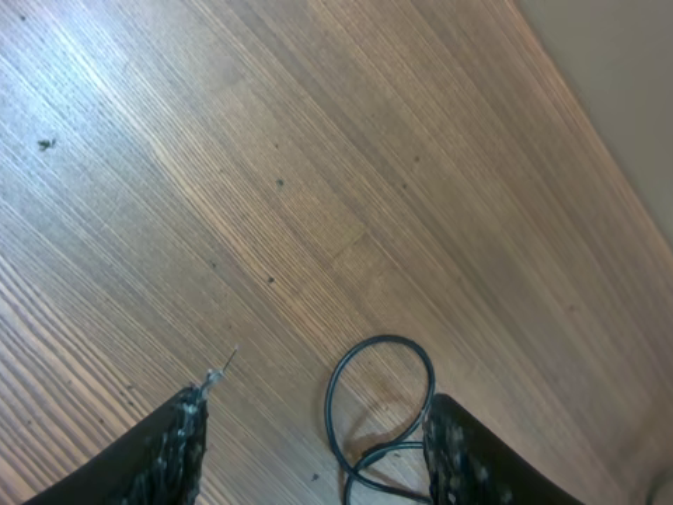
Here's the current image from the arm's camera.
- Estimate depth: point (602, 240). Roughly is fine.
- Somewhere near 50 cm.
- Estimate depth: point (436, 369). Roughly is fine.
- Somewhere near 42 cm.
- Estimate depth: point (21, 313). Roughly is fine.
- Somewhere near 31 cm.
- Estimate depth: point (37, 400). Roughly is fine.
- Somewhere near 31 cm.
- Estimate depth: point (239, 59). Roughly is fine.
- Somewhere near 37 cm.
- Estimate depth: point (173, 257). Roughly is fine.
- Somewhere near 34 cm.
